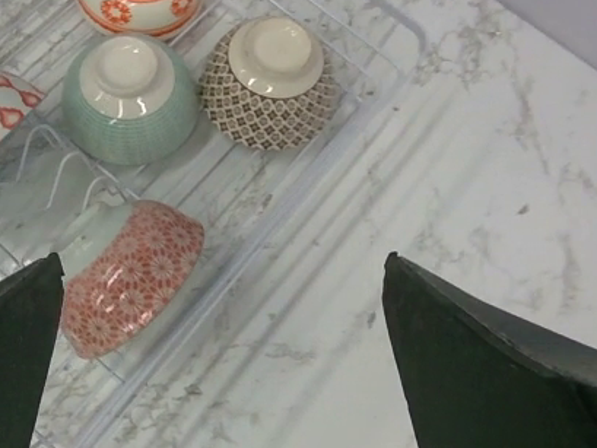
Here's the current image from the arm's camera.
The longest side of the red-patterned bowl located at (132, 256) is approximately 10.3 cm.
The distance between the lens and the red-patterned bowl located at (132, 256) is 33.1 cm.
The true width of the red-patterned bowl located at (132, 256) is 7.2 cm.
